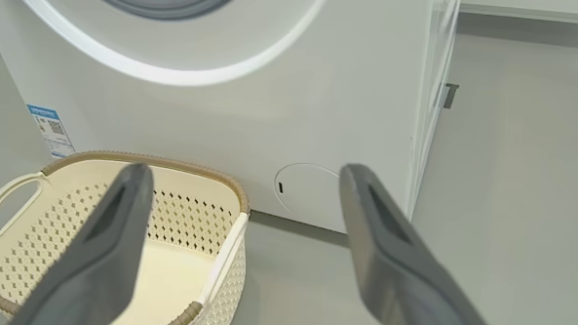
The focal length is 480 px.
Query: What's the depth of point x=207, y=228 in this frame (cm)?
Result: The camera is 56.4 centimeters from point x=207, y=228.
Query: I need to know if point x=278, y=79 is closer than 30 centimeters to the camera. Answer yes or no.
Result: no
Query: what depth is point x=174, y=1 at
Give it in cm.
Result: Roughly 46.0 centimeters.
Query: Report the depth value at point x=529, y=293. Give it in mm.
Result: Approximately 554 millimeters.
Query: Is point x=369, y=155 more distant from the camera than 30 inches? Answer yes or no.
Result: no
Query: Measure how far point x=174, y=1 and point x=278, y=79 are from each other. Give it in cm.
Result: The distance is about 12.7 centimeters.
